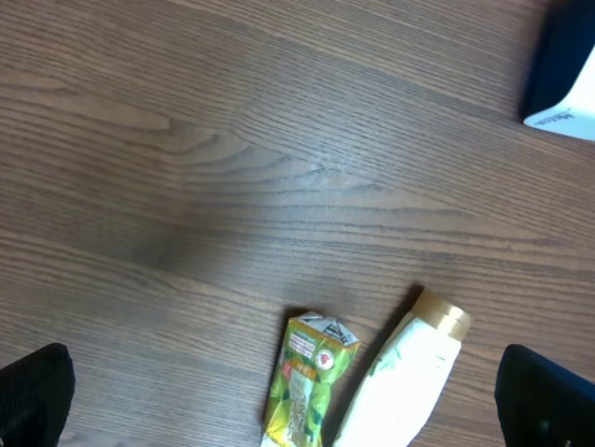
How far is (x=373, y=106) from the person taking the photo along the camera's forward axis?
35.2 cm

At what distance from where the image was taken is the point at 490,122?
374 mm

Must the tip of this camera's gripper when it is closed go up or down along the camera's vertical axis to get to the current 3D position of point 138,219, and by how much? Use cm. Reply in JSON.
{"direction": "up", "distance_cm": 3.8}

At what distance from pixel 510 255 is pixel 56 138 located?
1.368 feet

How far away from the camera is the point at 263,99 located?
13.16 inches

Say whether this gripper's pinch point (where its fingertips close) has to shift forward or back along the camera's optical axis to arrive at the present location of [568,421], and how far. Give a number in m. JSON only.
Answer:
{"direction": "back", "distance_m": 0.025}

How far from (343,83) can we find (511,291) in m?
0.257

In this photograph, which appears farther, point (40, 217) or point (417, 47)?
point (417, 47)

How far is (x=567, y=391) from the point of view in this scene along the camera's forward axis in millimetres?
69

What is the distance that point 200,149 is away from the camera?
12.98 inches

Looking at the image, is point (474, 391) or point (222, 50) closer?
point (222, 50)

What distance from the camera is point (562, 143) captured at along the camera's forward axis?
0.390m

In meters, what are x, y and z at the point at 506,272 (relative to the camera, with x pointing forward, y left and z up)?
(0.398, -0.202, -0.047)

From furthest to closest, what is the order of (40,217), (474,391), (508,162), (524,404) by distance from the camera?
1. (474,391)
2. (508,162)
3. (40,217)
4. (524,404)

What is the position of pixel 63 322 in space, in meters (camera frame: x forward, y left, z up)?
(0.327, 0.196, -0.083)

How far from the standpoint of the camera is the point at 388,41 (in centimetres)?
34.7

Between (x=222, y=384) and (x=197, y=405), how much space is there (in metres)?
0.029

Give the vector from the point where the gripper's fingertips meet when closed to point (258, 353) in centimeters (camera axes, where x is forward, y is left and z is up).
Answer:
(26.7, 3.0, -8.3)

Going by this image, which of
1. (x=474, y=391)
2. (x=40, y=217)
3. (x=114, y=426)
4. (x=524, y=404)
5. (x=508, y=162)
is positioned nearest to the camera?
(x=524, y=404)

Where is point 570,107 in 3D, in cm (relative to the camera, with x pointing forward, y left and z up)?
(32.0, -21.2, 9.0)

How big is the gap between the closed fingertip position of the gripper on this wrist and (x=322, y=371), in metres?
0.231

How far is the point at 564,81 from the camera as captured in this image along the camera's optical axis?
12.73 inches

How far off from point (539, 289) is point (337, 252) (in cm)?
21.3

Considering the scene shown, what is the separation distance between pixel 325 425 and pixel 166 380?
155 millimetres

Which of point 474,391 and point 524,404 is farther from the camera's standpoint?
point 474,391

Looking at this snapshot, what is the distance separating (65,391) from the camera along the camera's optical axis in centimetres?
8.5
